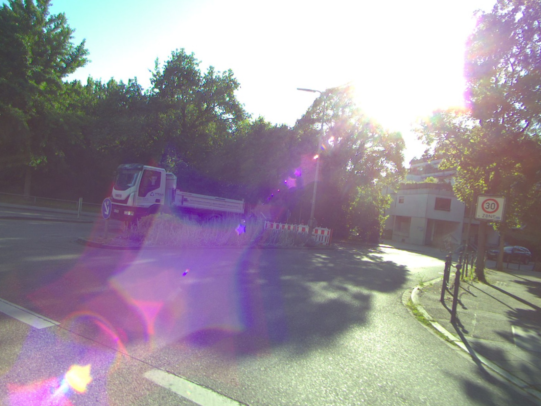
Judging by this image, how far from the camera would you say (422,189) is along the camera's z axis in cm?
4136

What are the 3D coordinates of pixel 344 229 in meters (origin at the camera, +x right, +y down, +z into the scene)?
(6.88, 2.39, 31.71)

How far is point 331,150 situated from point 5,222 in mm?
22573

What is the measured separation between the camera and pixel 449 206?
40467 millimetres

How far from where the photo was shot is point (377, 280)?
1035 cm

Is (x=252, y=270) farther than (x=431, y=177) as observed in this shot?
No

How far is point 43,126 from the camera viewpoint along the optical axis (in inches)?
884

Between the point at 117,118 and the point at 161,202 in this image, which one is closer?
the point at 161,202

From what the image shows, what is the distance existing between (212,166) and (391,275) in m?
20.0

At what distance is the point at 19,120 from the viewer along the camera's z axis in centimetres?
1973

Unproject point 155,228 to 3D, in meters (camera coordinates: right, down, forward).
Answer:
(-3.96, 0.83, 11.26)

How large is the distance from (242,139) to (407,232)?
31220 mm

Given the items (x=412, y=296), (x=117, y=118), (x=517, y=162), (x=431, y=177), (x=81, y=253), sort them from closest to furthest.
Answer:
(x=81, y=253), (x=412, y=296), (x=517, y=162), (x=117, y=118), (x=431, y=177)

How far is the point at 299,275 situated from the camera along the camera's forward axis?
9.21 metres

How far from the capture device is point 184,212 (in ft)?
51.2

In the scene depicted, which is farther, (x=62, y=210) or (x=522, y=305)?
(x=62, y=210)

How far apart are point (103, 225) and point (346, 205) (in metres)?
20.7

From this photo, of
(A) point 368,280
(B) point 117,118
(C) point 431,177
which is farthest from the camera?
(C) point 431,177

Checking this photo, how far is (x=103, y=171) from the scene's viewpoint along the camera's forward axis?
28.8 meters

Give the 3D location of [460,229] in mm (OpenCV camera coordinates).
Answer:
(22532, 3014, 40628)

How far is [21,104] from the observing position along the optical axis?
21.7 meters

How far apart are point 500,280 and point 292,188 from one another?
47.5ft

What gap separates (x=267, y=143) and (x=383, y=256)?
38.5 feet
